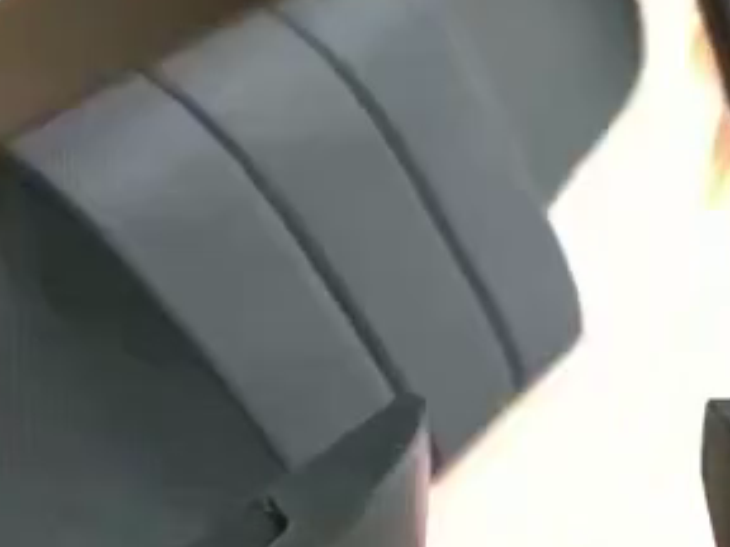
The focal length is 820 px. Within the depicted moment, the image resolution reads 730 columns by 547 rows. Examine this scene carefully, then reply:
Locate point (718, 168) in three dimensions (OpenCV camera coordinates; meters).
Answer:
(0.220, -0.066, 0.485)

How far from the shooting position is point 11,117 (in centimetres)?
9.5

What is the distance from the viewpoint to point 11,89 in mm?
91

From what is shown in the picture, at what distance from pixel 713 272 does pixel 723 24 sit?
0.163 m

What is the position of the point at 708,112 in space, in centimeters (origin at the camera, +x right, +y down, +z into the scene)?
(21.1, -9.9, 47.9)

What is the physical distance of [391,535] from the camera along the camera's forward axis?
82mm

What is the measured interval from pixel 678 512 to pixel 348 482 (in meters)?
0.364

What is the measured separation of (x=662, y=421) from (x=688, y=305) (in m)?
0.075

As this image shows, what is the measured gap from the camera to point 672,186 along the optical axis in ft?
1.427

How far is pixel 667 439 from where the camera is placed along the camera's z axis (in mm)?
396

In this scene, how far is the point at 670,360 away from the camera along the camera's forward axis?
408mm

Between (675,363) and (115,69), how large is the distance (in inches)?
15.17

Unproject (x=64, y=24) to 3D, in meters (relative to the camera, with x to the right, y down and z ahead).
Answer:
(-0.027, -0.023, 0.080)

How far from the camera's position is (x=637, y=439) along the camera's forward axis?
1.217ft

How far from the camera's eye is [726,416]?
3.58 inches

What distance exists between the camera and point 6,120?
0.096 meters
